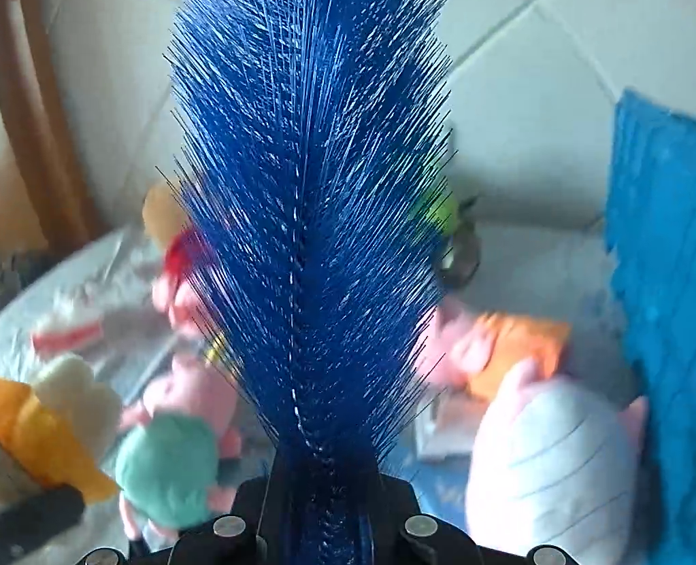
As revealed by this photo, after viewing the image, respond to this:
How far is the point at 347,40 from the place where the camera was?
0.272ft

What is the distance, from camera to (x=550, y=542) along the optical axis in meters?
0.213

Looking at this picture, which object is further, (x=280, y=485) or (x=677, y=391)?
(x=677, y=391)

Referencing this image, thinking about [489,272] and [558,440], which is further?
[489,272]

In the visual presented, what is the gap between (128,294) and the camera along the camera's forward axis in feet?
2.173

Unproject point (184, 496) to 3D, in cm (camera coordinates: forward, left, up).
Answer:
(29.4, 13.4, -17.4)

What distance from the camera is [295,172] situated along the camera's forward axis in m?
0.084

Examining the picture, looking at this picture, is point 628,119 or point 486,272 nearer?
point 628,119

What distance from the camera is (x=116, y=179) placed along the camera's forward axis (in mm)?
929

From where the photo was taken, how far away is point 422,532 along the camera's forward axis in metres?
0.068

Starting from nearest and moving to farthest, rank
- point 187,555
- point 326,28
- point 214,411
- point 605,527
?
point 187,555
point 326,28
point 605,527
point 214,411

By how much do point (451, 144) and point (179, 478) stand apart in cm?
71.7

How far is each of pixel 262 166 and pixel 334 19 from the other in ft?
0.128

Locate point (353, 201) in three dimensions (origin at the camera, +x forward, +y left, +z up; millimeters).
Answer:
(84, -1, 16)

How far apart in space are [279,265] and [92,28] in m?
1.030

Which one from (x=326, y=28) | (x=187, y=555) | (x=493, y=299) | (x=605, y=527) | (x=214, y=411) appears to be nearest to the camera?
(x=187, y=555)

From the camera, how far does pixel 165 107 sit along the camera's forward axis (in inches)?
31.87

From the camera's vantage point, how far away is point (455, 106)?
72.2cm

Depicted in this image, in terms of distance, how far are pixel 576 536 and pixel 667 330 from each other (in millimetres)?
172

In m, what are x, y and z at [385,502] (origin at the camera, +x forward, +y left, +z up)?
(0.080, -0.008, -0.047)

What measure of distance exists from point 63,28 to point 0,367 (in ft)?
2.608

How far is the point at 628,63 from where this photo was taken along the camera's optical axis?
22.86 inches

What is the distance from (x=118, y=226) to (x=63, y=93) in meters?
0.405
